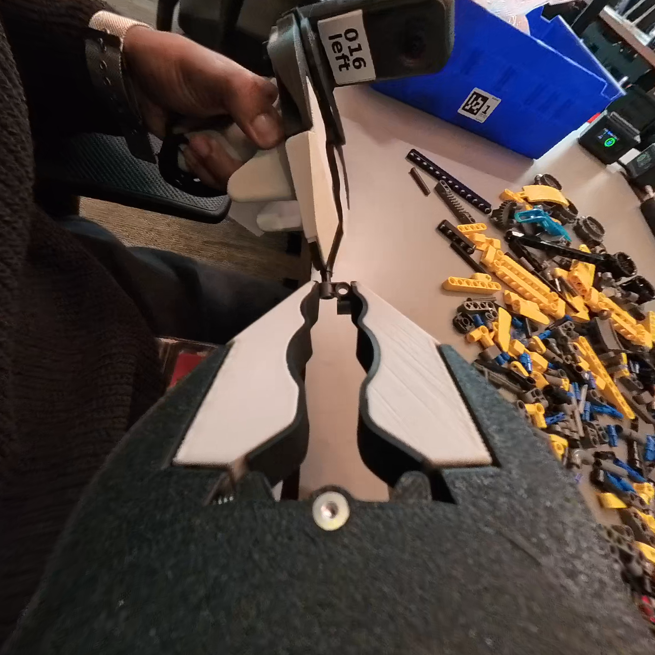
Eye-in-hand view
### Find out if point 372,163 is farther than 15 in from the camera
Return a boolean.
false

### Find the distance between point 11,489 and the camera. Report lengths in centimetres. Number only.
13.4

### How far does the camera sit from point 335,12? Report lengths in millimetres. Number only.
179

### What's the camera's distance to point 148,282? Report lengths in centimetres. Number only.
27.5

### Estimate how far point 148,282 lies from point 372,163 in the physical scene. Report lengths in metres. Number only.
0.227

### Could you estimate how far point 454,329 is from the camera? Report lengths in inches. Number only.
8.9

